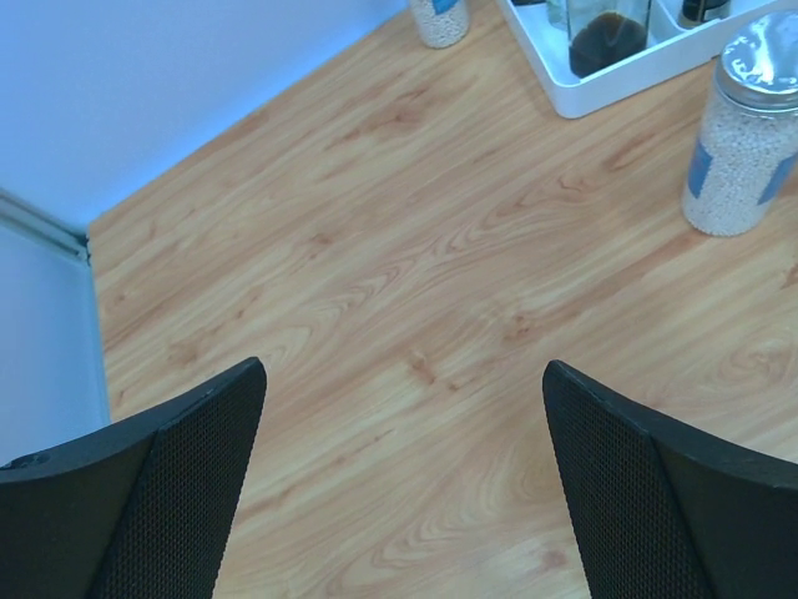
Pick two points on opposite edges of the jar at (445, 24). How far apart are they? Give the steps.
Real size: about 5.8 cm
Edges: (417, 24), (469, 24)
Size in the image = 469 - 417 = 52 px
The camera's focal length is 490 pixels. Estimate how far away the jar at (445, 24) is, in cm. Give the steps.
Depth = focal length * real size / size in the image = 490 * 5.8 / 52 = 54.7 cm
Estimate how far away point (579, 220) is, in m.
0.414
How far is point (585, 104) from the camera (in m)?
0.435
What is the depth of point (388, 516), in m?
0.377
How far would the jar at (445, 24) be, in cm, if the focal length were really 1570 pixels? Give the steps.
Depth = focal length * real size / size in the image = 1570 * 5.8 / 52 = 175.1 cm
